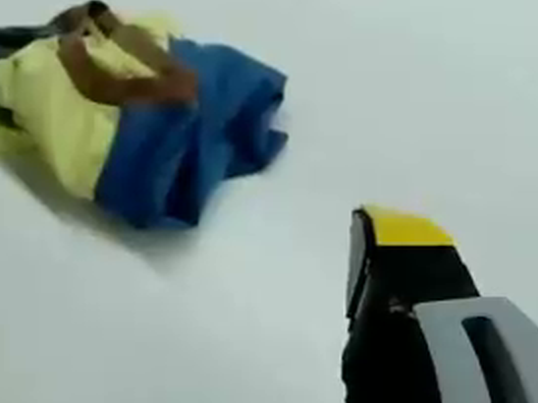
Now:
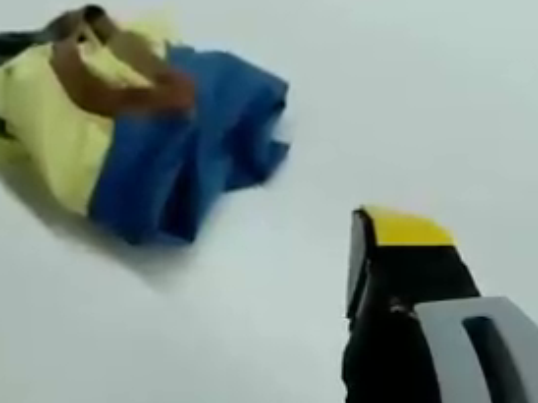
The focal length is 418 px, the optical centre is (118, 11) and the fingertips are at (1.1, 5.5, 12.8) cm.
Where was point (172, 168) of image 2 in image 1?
[175, 156]
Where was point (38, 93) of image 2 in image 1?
[45, 84]
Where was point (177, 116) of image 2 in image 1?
[179, 107]
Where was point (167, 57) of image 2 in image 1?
[171, 50]
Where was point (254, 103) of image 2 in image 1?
[254, 95]
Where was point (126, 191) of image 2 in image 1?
[130, 179]
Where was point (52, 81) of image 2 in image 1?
[59, 72]
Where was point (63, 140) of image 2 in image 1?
[70, 129]
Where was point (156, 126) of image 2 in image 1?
[159, 116]
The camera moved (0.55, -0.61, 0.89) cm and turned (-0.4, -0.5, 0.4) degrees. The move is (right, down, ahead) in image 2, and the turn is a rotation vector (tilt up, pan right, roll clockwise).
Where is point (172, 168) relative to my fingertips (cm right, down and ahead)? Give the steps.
In image 1: (175, 156)
Lens distortion: too large to triangulate
Depth by eye ≈ 19.9 cm
Right of the camera ≈ 2.7 cm
Down from the camera ≈ 7.9 cm
From the fingertips = (right, down, depth) − fingertips = (2.7, 7.9, 19.9) − (1.1, 5.5, 12.8) = (1.6, 2.4, 7.1) cm
Between the fingers? no
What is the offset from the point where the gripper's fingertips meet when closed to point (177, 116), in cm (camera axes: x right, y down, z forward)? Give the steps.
In image 1: (179, 107)
Lens distortion: too large to triangulate
Depth by eye ≈ 21.7 cm
Right of the camera ≈ 3.2 cm
Down from the camera ≈ 5.6 cm
From the fingertips = (right, down, depth) − fingertips = (3.2, 5.6, 21.7) − (1.1, 5.5, 12.8) = (2.1, 0.1, 8.9) cm
Between the fingers? no
